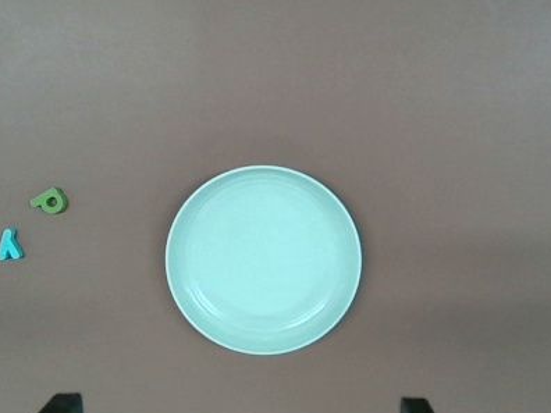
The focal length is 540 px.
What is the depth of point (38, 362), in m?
0.595
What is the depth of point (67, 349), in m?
0.592
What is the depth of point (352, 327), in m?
0.584
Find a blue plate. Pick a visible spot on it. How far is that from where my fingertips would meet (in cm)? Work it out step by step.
Where the fingertips would meet: pixel (246, 409), depth ≈ 16.4 cm
Blue plate: pixel (265, 249), depth ≈ 56.6 cm
Ahead = object depth - fingertip depth = 56.6 - 16.4 = 40.2 cm
Right of the fingertips ≈ -0.7 cm
Down from the fingertips ≈ -2.2 cm
Total distance = √(ahead² + right² + down²) = √(40.2² + (-0.7)² + (-2.2)²) = 40.3 cm
